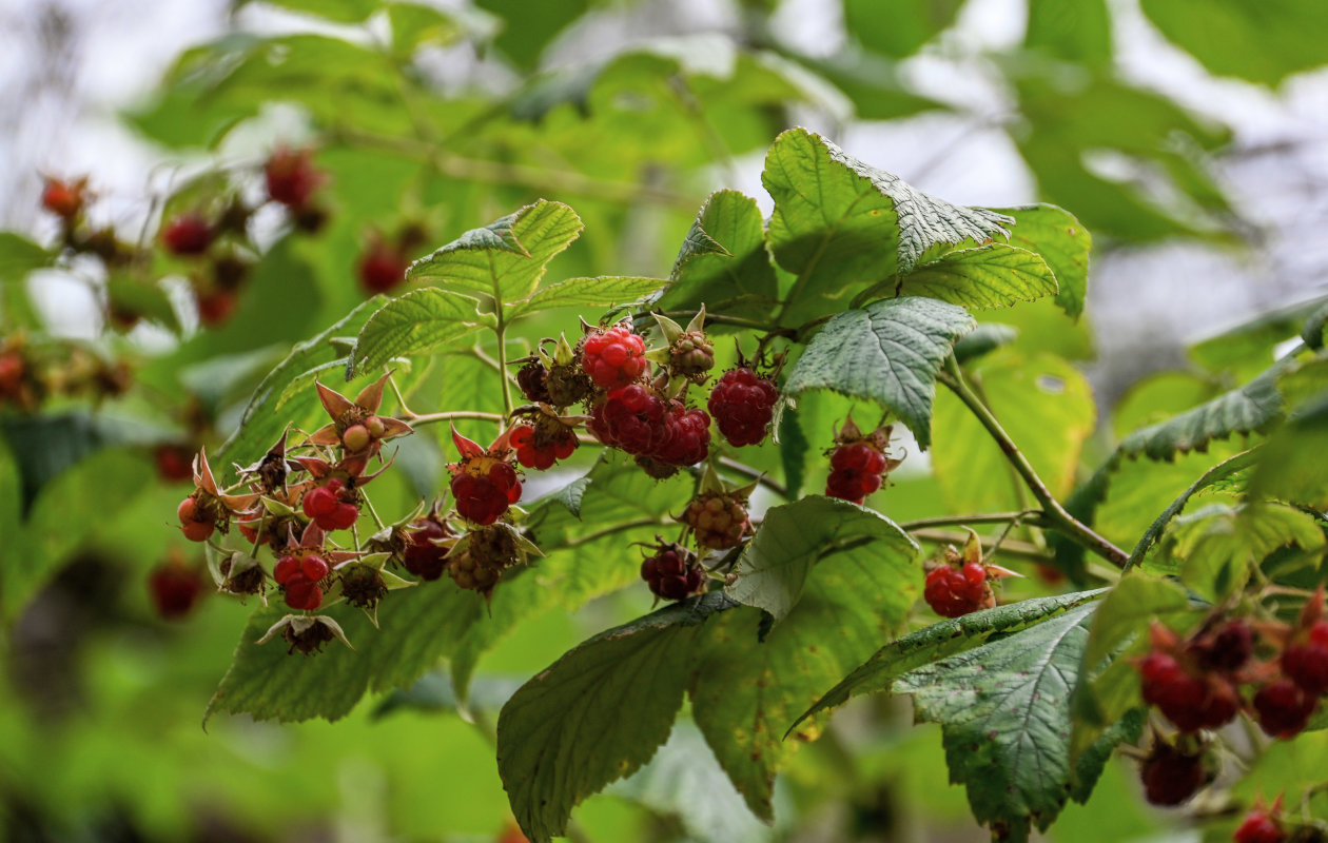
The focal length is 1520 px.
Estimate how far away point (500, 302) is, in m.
0.349
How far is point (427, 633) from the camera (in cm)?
39.4
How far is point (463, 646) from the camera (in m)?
0.411
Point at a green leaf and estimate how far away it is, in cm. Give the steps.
Position in the image: (943, 644)
Edge pixels: (795, 724), (1102, 588)
Apparent span = √((1102 − 795)² + (724 − 588)²) = 336 px
Physical span ≈ 7.0 cm
Depth = focal length × physical span ÷ apparent span = 1520 × 7.0 ÷ 336 = 31.7 cm
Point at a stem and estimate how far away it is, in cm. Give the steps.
Position in the image: (1030, 474)
Edge pixels: (944, 371), (1117, 567)
Apparent span = √((1117 − 944)² + (567 − 371)²) = 261 px
Physical span ≈ 6.0 cm
Depth = focal length × physical span ÷ apparent span = 1520 × 6.0 ÷ 261 = 34.9 cm
